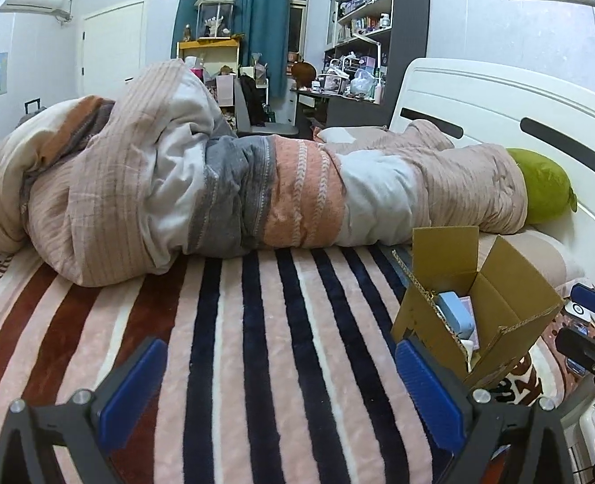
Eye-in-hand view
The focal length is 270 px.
Relative to pixel (162,124), pixel (268,90) is further back by 2.18 metres.
Relative to pixel (274,365), pixel (320,40) is further back by 2.09 metres.
Relative to pixel (383,225), pixel (248,92) is further back by 1.32 metres.
From the lens, pixel (233,33) is about 2.08 metres away.
The direct distance between pixel (274,365) and pixel (233,33) works out to 2.93 metres.
In the real scene, pixel (162,124) and pixel (383,225) are separated by 0.42 metres, point to point.
